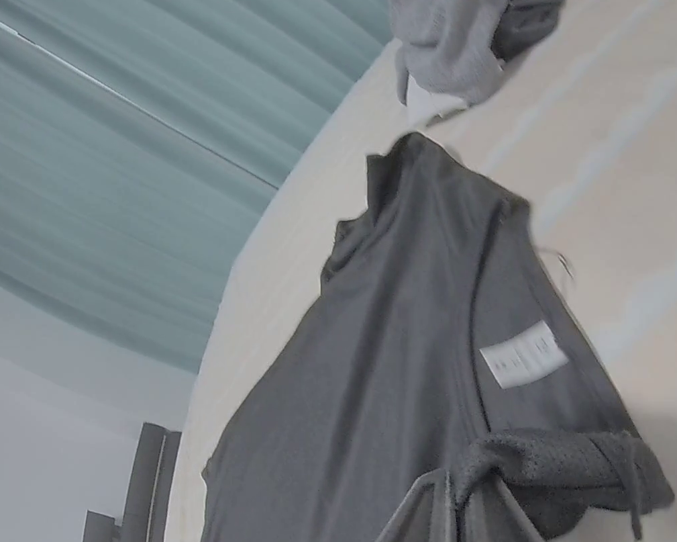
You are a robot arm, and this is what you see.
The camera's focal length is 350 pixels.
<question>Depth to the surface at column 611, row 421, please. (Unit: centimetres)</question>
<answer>8.6 cm.</answer>
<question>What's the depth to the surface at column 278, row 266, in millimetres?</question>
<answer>669 mm.</answer>
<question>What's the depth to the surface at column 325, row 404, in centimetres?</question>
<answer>26.5 cm.</answer>
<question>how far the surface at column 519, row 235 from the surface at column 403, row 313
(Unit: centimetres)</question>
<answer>9.0 cm.</answer>
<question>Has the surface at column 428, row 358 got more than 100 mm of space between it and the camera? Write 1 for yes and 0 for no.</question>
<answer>1</answer>
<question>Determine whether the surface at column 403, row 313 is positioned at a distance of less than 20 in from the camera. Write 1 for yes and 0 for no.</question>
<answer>1</answer>
